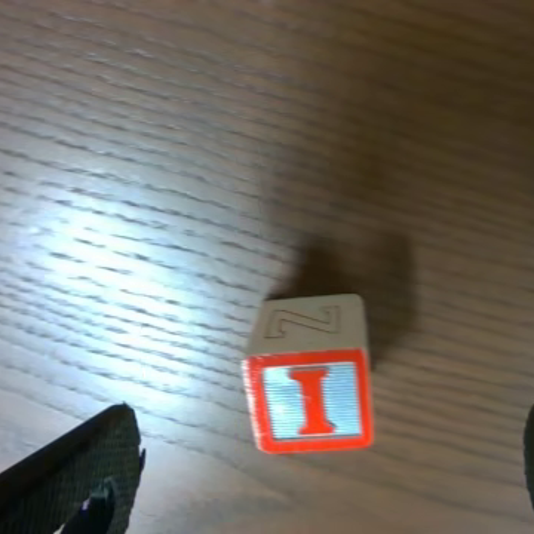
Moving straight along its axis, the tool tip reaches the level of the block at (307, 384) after 0.9 inches.
